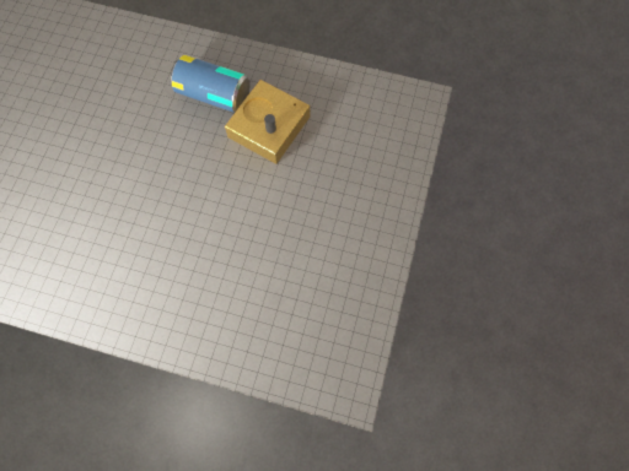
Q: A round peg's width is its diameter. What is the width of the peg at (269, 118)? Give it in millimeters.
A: 18 millimeters
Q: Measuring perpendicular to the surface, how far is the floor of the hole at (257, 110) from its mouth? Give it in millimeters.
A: 6 millimeters
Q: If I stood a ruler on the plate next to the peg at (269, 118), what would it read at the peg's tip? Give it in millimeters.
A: 31 millimeters
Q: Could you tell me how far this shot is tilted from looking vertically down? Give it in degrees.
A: 20 deg
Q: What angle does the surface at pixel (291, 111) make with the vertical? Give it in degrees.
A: 89 deg
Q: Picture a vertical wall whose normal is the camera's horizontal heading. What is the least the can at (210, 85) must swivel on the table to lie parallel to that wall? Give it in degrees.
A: 21 deg
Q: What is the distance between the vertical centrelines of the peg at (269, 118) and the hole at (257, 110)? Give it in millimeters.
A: 43 millimeters
